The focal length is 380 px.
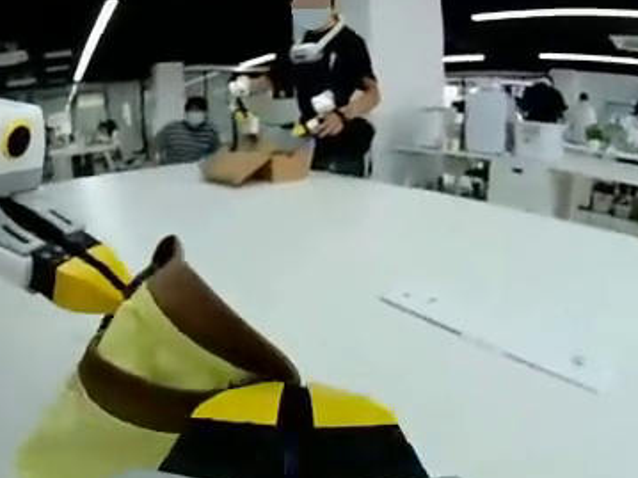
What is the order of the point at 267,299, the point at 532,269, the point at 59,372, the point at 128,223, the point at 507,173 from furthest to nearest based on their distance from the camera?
the point at 507,173, the point at 128,223, the point at 532,269, the point at 267,299, the point at 59,372

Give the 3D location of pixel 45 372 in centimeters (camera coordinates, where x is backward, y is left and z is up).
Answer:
(-28.6, 26.6, -14.1)

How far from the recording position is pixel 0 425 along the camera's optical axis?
0.206m

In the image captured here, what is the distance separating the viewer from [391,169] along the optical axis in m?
2.923

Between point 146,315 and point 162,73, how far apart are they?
623.8cm

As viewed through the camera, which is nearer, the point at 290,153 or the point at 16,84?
the point at 290,153

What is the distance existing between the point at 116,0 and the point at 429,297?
15.257ft

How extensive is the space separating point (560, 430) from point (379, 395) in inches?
6.16

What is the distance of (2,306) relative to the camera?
1.286 ft

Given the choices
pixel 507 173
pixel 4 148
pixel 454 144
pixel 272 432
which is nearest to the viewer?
pixel 272 432

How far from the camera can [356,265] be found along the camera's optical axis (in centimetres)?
55.6

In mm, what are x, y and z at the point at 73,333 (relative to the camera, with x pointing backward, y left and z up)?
(-360, 279, -116)

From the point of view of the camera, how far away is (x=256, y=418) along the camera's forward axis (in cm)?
8.8

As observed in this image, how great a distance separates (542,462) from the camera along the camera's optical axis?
0.648 ft

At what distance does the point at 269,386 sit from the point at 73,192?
139.6 cm

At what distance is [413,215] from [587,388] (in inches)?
23.46

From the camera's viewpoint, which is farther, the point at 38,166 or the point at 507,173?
the point at 507,173

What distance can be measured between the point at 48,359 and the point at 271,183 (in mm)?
954

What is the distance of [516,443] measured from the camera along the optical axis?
0.728 ft

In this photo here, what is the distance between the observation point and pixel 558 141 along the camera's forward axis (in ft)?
6.545

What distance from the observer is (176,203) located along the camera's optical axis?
962 millimetres

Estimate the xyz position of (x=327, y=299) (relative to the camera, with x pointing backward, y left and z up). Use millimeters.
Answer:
(-457, -11, -74)

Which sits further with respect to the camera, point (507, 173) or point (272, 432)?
point (507, 173)
